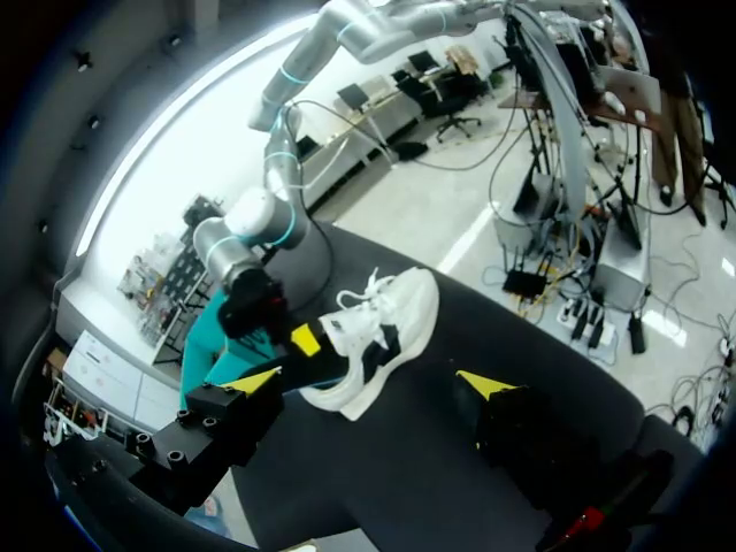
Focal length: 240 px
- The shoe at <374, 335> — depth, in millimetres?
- 345 millimetres
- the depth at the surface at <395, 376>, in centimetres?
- 37.2 centimetres
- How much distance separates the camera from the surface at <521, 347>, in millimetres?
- 281 millimetres
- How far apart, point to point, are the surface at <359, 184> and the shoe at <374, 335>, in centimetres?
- 305.9 centimetres
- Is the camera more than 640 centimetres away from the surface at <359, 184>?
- No
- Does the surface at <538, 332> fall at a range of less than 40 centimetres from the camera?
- Yes
